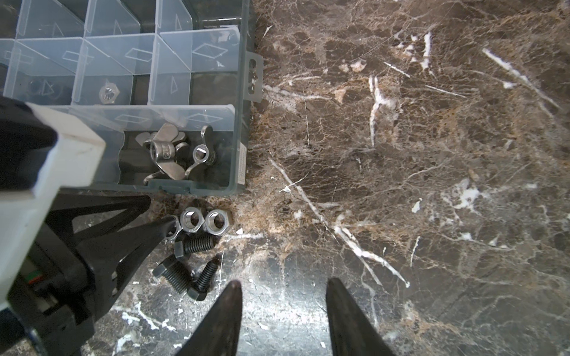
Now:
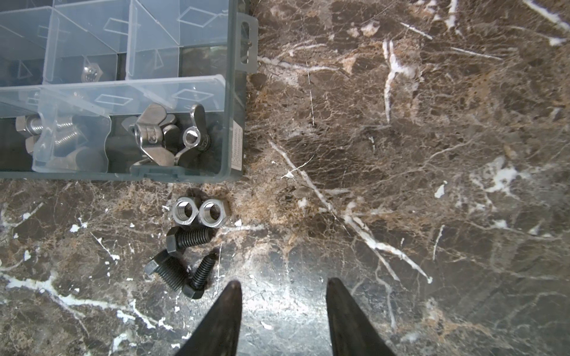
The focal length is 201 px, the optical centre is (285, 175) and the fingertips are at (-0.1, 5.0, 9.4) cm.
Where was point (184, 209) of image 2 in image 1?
[190, 218]
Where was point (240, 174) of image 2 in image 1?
[243, 188]
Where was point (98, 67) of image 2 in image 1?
[115, 87]
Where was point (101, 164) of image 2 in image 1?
[114, 175]
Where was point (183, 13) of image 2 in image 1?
[198, 47]
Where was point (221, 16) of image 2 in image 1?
[231, 51]
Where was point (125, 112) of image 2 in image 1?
[139, 128]
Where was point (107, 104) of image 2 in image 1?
[124, 122]
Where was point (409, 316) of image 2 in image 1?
[389, 317]
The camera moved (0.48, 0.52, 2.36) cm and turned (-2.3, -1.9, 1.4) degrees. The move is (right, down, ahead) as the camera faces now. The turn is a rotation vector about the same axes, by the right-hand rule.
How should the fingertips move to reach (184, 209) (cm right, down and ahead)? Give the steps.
In image 1: (190, 218)
Lens distortion: small
With the camera's turn undone = (190, 218) rotated by (2.3, 1.9, -1.4) degrees = (200, 211)
Parallax in x = 200 - 184 = 16 px
Pixels from centre = 200 - 285 = -85 px
Depth = (focal length × move right - pixels from centre × move ahead) / parallax = (201 × 0.48 - (-85) × 2.36) / 16 = (96.48 - (-200.6)) / 16 = 297.08 / 16 = 18.6 cm
Right of the camera ≈ -9.4 cm
Down from the camera ≈ 2.9 cm
From the fingertips = (right, down, depth) - fingertips = (-9.4, 2.9, 18.6) - (-0.1, 5.0, 9.4) = (-9.3, -2.1, 9.2) cm
Between the fingers? no
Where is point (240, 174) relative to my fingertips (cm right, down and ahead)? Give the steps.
In image 1: (243, 188)
Lens distortion: small
With the camera's turn undone = (243, 188) rotated by (2.3, 1.9, -1.4) degrees = (250, 181)
Parallax in x = 250 - 240 = 10 px
Pixels from centre = 250 - 285 = -35 px
Depth = (focal length × move right - pixels from centre × move ahead) / parallax = (201 × 0.48 - (-35) × 2.36) / 10 = (96.48 - (-82.6)) / 10 = 179.08 / 10 = 17.9 cm
Right of the camera = (x - centre x) × depth / focal length = (240 - 285) × 17.9 / 201 = -4.0 cm
Down from the camera = (y - centre y) × depth / focal length = (174 - 175) × 17.9 / 201 = -0.1 cm
From the fingertips = (right, down, depth) - fingertips = (-4.0, -0.1, 17.9) - (-0.1, 5.0, 9.4) = (-3.9, -5.1, 8.5) cm
Between the fingers? no
